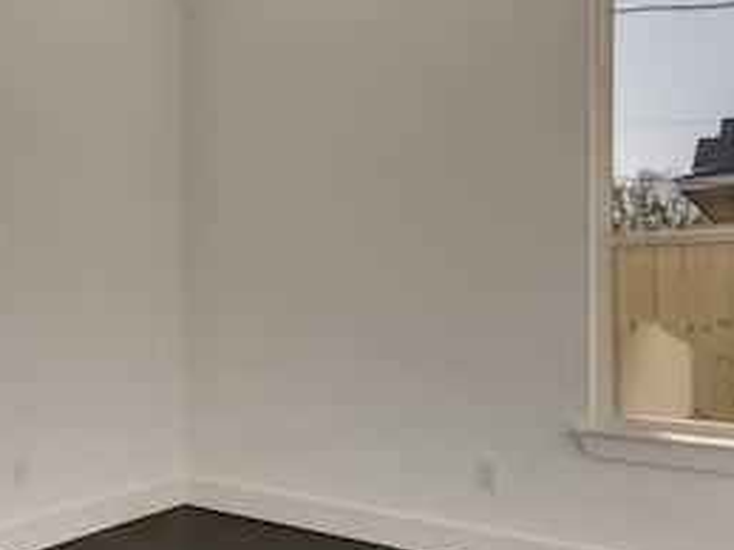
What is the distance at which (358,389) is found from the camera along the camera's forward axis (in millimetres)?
3536

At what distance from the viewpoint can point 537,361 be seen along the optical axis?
3.14 metres

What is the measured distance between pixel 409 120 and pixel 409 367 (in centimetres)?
104

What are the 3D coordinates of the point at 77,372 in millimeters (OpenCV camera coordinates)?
(-1303, 439, 3412)

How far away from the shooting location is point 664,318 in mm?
3021

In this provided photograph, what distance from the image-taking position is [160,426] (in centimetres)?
387

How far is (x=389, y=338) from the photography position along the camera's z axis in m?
3.46

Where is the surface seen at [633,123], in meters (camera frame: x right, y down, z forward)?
(0.94, -0.55, 3.07)

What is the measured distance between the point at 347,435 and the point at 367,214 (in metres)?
0.98

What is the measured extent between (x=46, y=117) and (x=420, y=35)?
162cm

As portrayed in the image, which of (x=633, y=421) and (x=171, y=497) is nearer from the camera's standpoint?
(x=633, y=421)

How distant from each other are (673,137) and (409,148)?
992mm

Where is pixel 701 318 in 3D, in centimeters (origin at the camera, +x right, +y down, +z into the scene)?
(114, 16, 296)

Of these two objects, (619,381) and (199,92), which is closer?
(619,381)

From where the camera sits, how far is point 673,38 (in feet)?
9.90

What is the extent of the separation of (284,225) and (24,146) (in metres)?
1.22

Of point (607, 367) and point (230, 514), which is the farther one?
point (230, 514)

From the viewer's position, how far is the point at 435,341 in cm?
335

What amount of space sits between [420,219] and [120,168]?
1437mm

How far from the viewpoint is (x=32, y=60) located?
3.23m

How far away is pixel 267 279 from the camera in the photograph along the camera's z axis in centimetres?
378
